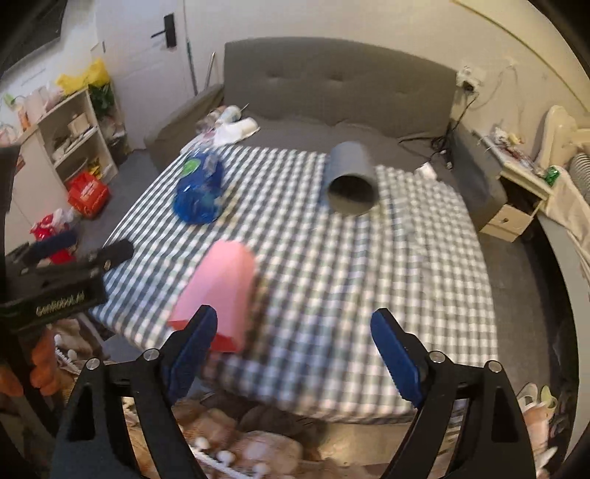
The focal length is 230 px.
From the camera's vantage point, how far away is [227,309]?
172 millimetres

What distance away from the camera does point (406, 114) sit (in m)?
0.845

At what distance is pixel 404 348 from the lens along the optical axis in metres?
0.076

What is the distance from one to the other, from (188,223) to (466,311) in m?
0.388

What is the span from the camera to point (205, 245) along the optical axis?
276 mm

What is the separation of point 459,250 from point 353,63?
0.967 metres

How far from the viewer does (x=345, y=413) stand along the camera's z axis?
16.1 centimetres

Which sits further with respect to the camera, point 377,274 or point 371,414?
point 377,274

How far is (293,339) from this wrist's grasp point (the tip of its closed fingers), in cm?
9.3

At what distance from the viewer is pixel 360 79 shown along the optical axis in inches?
31.50

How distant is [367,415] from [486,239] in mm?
1307

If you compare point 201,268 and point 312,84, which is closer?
point 201,268

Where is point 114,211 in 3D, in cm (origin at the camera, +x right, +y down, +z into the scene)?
(-114.3, -22.9, 109.5)

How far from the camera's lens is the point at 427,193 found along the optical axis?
349 millimetres

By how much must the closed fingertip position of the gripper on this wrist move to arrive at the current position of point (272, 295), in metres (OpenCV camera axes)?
(-0.025, 0.014, 0.107)

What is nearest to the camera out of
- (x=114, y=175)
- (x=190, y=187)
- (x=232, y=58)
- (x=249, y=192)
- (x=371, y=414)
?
(x=371, y=414)

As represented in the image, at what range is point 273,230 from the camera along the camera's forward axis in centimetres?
29.2

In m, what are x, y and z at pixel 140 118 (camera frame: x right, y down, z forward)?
(-1.239, -1.041, 1.286)

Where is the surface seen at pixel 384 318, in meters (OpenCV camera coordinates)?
(0.041, 0.033, 0.096)

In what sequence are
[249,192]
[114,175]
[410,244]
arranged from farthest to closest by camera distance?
[114,175], [249,192], [410,244]

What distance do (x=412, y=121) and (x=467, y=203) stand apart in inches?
18.93

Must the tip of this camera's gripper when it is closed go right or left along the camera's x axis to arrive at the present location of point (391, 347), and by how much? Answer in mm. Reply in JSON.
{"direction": "right", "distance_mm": 40}

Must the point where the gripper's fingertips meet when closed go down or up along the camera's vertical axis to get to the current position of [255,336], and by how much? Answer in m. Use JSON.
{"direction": "down", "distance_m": 0.050}

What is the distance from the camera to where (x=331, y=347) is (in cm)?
20.0

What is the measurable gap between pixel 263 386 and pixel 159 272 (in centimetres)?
18.5

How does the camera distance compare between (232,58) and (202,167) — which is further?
(232,58)

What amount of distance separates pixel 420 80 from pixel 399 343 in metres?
1.154
